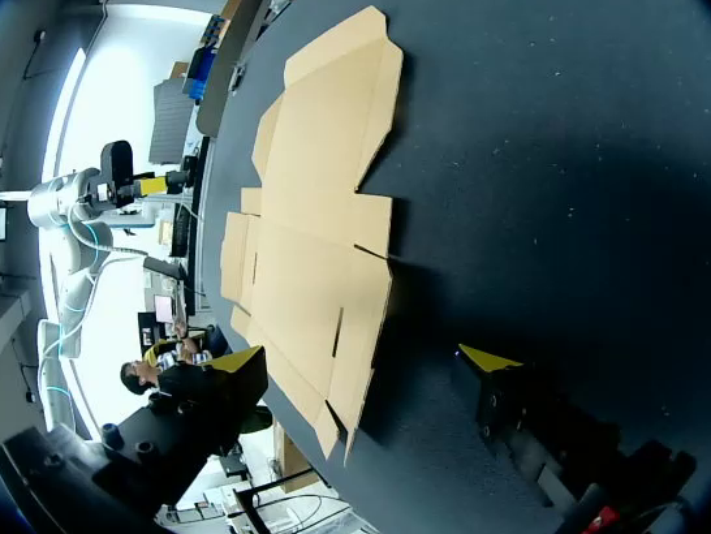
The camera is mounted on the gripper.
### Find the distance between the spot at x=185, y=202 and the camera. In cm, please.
118.6 cm

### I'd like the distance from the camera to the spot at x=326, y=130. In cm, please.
22.5 cm

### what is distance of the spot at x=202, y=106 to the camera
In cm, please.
128.7 cm

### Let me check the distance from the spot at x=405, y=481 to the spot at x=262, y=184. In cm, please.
36.6 cm

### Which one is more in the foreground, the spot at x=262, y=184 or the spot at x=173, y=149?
the spot at x=262, y=184

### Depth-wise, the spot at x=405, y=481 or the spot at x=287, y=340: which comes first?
the spot at x=405, y=481

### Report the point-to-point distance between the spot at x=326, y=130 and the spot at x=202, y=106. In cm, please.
165.1 cm

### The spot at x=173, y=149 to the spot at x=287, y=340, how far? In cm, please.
298.7 cm

